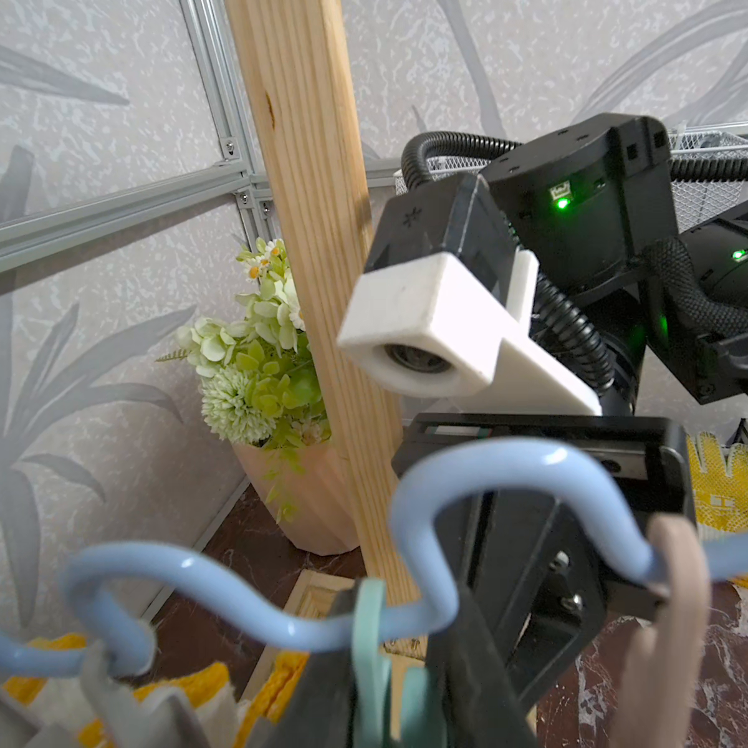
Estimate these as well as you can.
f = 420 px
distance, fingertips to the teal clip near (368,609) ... 30 mm
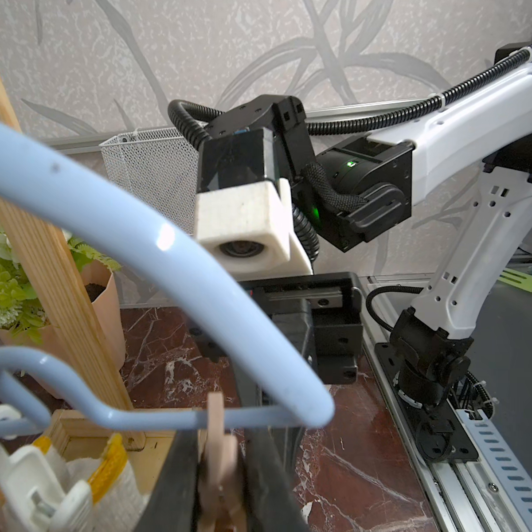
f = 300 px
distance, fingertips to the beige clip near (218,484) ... 30 mm
